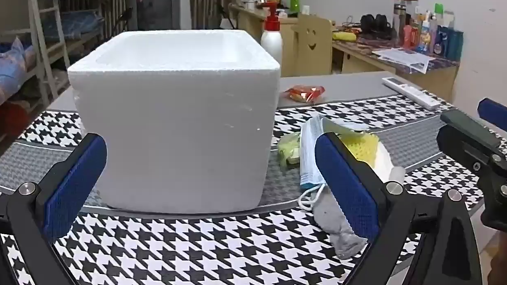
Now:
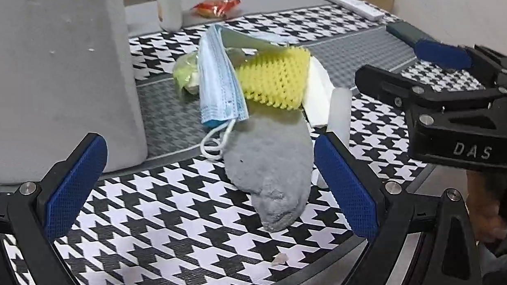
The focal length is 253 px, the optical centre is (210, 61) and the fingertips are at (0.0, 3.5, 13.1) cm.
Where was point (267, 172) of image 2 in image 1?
[345, 218]
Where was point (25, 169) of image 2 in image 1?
[151, 201]
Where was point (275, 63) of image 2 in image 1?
[353, 146]
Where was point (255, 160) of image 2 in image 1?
[335, 212]
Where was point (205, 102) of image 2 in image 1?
[304, 170]
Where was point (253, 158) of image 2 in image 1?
[333, 211]
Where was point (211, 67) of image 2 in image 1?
[311, 145]
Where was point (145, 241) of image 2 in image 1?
[254, 260]
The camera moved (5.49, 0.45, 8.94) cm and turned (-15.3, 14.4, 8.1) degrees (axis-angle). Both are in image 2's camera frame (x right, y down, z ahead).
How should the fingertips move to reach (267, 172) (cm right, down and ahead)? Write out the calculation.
Same point in image 1: (345, 218)
Lens distortion: too large to triangulate
Estimated depth ≈ 15.5 cm
Right of the camera ≈ 3.8 cm
Down from the camera ≈ 7.5 cm
Offset = (right, down, depth) − fingertips = (3.8, 7.5, 15.5) − (0.0, 3.5, 13.1) = (3.8, 4.0, 2.4) cm
If I closed now, would that point be between the fingertips? no
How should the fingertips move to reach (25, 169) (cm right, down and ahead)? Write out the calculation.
Same point in image 1: (151, 201)
Lens distortion: too large to triangulate
Estimated depth ≈ 15.0 cm
Right of the camera ≈ -14.9 cm
Down from the camera ≈ 8.7 cm
Offset = (right, down, depth) − fingertips = (-14.9, 8.7, 15.0) − (0.0, 3.5, 13.1) = (-14.9, 5.2, 1.9) cm
If I closed now, would that point be between the fingertips? no
